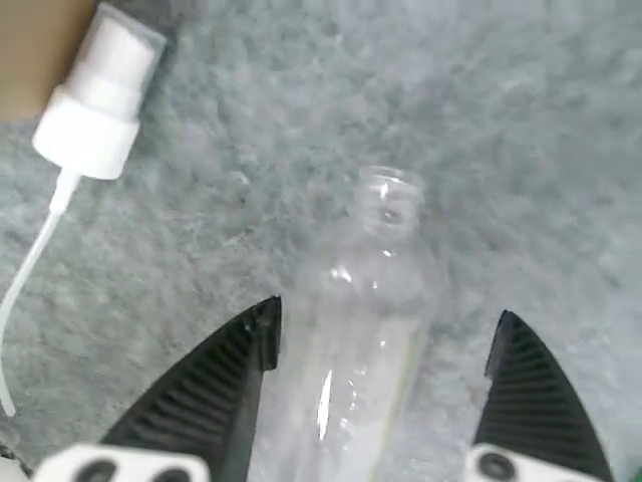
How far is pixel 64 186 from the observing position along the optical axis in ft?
0.464

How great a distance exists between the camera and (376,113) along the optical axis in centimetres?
13.7

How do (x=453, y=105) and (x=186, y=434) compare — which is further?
(x=453, y=105)

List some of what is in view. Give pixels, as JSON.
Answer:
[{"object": "topless clear bottle", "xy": [373, 291]}]

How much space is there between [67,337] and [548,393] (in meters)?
0.159

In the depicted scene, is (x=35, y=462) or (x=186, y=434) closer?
(x=186, y=434)

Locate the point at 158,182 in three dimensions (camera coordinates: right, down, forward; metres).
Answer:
(-0.054, -0.019, 0.144)

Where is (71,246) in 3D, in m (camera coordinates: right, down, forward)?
(-0.087, 0.002, 0.152)

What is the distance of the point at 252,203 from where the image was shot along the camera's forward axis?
0.483 feet

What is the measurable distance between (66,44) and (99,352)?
0.109m

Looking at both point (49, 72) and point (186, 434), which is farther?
point (49, 72)

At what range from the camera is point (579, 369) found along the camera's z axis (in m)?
0.176

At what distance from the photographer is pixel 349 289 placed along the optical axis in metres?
0.160

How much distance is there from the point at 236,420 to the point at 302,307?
7.4 cm

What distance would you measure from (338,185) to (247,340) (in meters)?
0.058

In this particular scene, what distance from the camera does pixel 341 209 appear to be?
5.85 inches

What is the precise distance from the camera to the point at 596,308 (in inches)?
6.50

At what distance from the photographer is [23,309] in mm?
162
